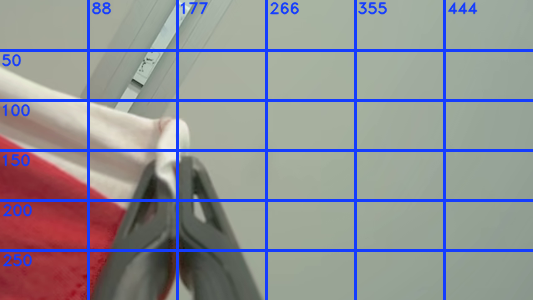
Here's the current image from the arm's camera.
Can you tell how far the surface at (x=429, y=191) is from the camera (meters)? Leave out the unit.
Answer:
0.536
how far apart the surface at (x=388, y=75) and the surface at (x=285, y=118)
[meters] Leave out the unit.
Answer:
0.129
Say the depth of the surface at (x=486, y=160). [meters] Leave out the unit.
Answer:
0.553
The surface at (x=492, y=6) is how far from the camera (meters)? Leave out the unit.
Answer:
0.543
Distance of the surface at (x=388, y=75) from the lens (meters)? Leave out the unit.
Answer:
0.514
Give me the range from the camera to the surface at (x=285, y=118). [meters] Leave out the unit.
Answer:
0.484
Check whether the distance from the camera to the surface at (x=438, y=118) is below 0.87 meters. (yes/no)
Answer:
Yes
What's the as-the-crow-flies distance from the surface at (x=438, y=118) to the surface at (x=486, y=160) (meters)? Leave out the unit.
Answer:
0.076
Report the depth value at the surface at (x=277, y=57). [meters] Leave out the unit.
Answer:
0.478
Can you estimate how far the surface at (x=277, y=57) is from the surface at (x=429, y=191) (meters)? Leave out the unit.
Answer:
0.235
